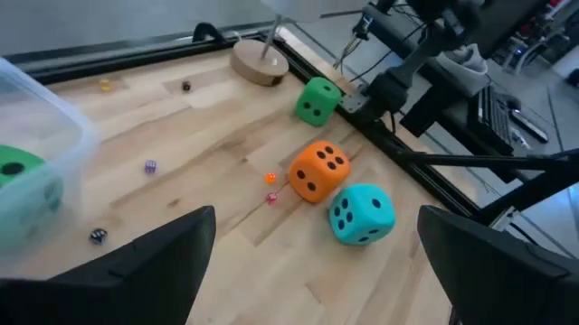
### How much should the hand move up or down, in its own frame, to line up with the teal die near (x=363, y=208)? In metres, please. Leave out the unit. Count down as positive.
0.167

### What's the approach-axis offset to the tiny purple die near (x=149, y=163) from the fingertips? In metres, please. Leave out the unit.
0.305

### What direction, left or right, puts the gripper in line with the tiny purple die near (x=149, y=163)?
left

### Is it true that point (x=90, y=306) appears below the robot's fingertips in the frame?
yes

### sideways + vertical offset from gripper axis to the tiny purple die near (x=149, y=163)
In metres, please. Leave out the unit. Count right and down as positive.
[-0.220, 0.089]

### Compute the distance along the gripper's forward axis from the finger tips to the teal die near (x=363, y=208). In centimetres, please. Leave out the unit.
31.6

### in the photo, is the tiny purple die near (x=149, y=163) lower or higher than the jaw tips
higher

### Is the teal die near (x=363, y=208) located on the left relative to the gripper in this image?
no

